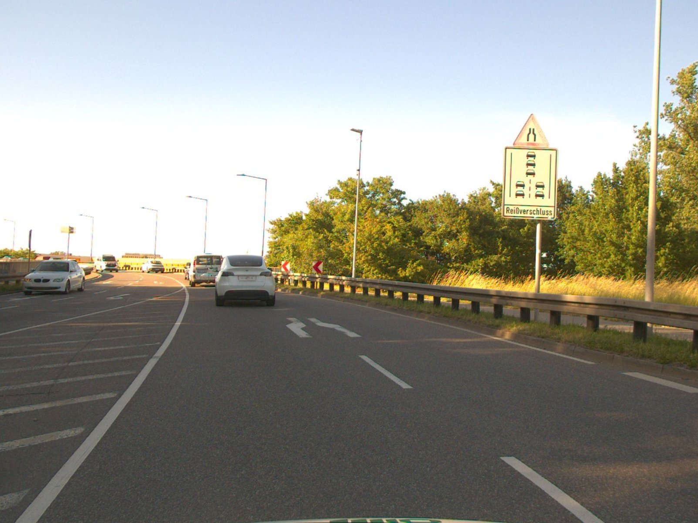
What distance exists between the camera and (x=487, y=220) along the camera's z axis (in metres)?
60.5

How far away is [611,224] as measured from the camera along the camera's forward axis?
5650 cm

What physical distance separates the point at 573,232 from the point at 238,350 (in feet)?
170

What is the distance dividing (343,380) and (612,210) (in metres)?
52.2

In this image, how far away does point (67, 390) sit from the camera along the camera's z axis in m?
8.33

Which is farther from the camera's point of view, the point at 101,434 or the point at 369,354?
the point at 369,354

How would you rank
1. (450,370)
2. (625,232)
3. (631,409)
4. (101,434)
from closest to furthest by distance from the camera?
(101,434)
(631,409)
(450,370)
(625,232)

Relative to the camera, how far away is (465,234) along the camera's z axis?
57045mm

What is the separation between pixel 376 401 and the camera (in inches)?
302

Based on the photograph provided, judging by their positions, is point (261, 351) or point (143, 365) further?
point (261, 351)

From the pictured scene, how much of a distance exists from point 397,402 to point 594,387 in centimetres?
259

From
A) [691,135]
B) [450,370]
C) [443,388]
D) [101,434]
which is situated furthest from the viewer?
[691,135]

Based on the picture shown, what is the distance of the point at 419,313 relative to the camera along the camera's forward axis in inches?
771

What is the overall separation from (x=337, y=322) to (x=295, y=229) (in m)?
43.8

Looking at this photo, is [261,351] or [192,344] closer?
[261,351]

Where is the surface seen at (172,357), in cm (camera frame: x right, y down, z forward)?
(-278, 143, 1109)

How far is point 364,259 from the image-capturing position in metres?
47.0

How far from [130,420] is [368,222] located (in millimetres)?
43211

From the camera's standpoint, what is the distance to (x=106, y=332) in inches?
578

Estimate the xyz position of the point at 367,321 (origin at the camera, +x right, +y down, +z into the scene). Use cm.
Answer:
(47, 147, 1802)

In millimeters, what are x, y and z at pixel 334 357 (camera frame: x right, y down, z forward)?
(-232, 1443, 11094)

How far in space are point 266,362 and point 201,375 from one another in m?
1.40

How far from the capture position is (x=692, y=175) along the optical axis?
217ft
